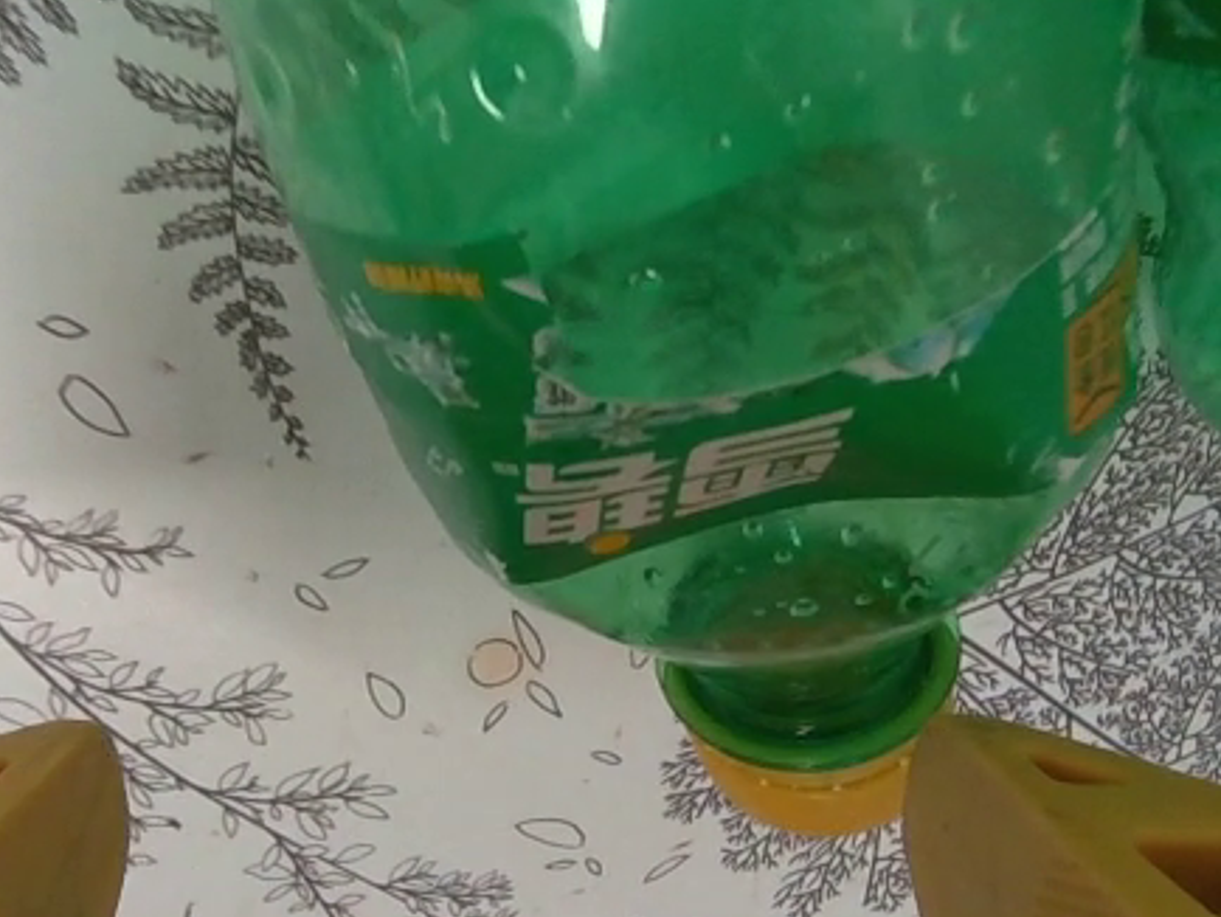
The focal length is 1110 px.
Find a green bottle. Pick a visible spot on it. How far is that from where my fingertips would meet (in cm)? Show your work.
Where the fingertips would meet: at (516, 775), depth ≈ 9.4 cm
Green bottle: at (676, 178), depth ≈ 5.9 cm
Forward = object depth - fingertip depth = 5.9 - 9.4 = -3.5 cm
Right of the fingertips ≈ 0.8 cm
Down from the fingertips ≈ -4.4 cm
Straight-line distance = √(forward² + right² + down²) = √((-3.5)² + 0.8² + (-4.4)²) = 5.7 cm
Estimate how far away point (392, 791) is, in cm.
14.5
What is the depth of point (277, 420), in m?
0.12
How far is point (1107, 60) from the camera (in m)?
0.06
